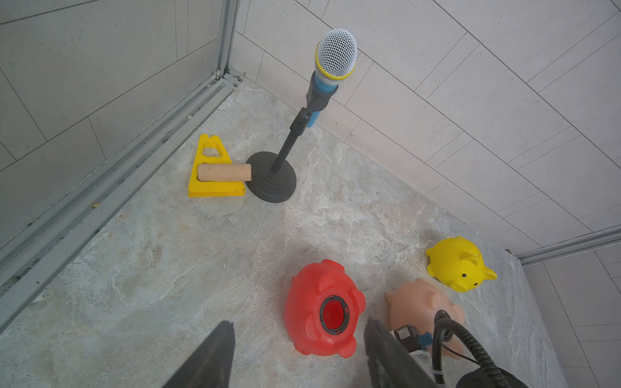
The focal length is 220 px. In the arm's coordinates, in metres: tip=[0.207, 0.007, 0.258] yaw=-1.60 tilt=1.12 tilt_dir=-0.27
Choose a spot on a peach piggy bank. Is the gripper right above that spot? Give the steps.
Peach piggy bank: at (417, 299)
Where the gripper would land: (216, 348)
Offset right in the image ≈ 0.299 m
Offset up in the image ≈ 0.068 m
Image right, in the arm's axes = (cos(yaw), sin(yaw)) = (cos(-1.60), sin(-1.60)) = (-0.029, -1.000)
Image up, in the arm's axes = (-sin(yaw), cos(yaw)) = (1.000, -0.029)
Move = offset right × image right + offset up × image up = 0.299 × (-0.029, -1.000) + 0.068 × (1.000, -0.029) = (0.059, -0.301) m
Target = tip + move = (0.207, 0.007) + (0.059, -0.301) = (0.266, -0.294) m
Length of the move = √(0.059² + (-0.301)²) = 0.307 m
Lined up (within 0.02 m)? 0.307 ≥ 0.02, so no
